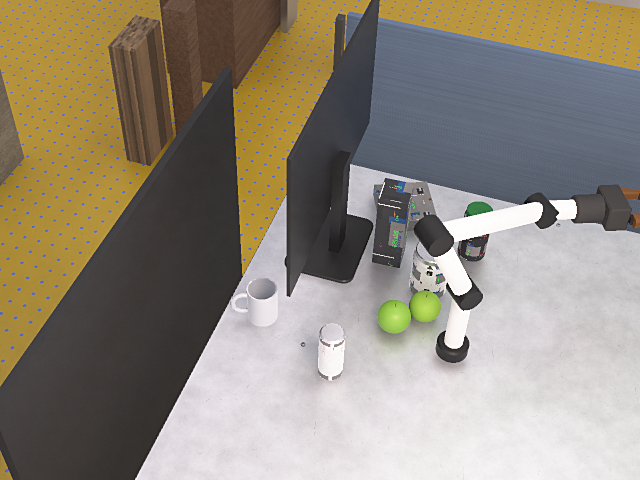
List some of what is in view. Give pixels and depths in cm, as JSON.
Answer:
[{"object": "mug", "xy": [259, 302], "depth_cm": 196.0}, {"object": "can", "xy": [331, 351], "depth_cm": 184.7}]

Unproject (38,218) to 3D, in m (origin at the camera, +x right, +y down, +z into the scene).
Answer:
(-1.035, -0.079, 3.341)

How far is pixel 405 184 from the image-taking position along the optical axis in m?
2.043

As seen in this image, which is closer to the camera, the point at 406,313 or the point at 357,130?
the point at 406,313

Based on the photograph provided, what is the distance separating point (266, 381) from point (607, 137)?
1233 mm

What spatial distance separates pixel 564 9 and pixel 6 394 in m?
3.593

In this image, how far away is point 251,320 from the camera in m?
2.020

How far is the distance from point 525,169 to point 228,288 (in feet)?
3.158

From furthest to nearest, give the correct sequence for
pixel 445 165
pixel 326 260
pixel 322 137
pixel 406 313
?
pixel 445 165
pixel 326 260
pixel 406 313
pixel 322 137

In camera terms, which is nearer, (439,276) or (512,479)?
(512,479)

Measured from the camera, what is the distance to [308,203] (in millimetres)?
1841

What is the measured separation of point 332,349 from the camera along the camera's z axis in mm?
1842

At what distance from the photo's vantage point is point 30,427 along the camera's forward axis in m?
1.749

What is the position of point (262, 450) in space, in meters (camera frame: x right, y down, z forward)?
(-0.114, 0.418, 1.804)

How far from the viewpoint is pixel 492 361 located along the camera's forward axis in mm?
1971

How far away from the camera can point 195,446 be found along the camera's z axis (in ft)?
5.925

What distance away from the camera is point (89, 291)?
6.069ft

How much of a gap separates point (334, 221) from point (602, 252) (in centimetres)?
66.6
